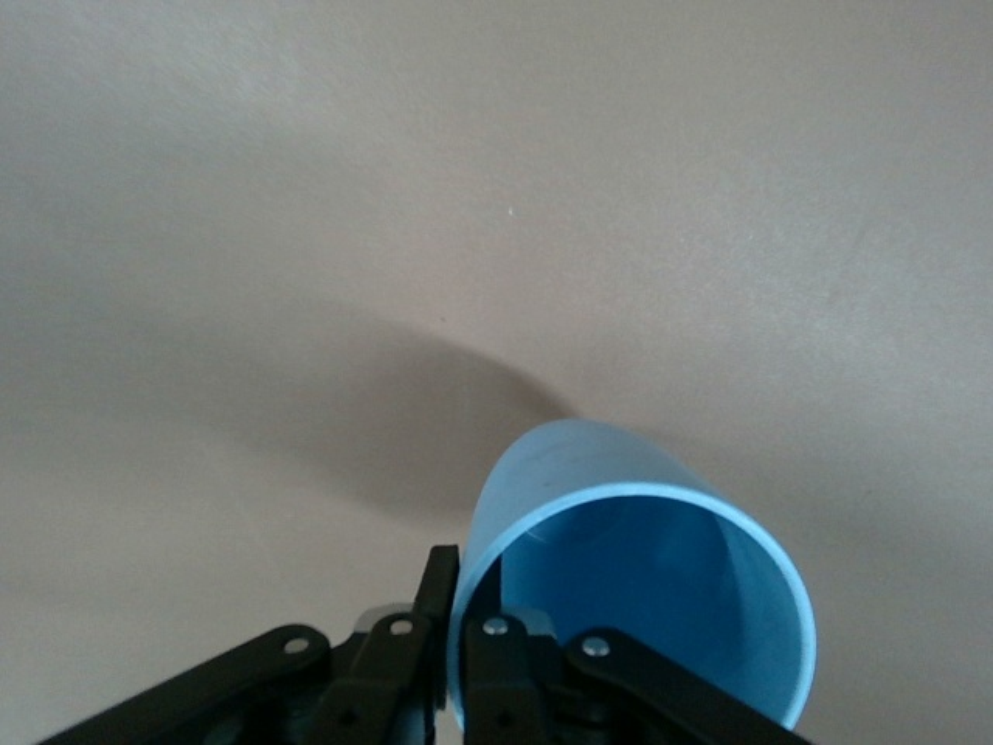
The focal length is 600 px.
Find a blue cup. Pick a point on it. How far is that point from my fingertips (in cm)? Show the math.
Where the fingertips would meet: pixel (463, 606), depth ≈ 16.4 cm
Blue cup: pixel (636, 568), depth ≈ 19.1 cm
Ahead = object depth − fingertip depth = 19.1 − 16.4 = 2.7 cm
Right of the fingertips ≈ 5.3 cm
Down from the fingertips ≈ -0.2 cm
Distance = √(ahead² + right² + down²) = √(2.7² + 5.3² + (-0.2)²) = 6.0 cm
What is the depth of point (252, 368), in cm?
23.1
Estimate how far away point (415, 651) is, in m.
0.111
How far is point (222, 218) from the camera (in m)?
0.218
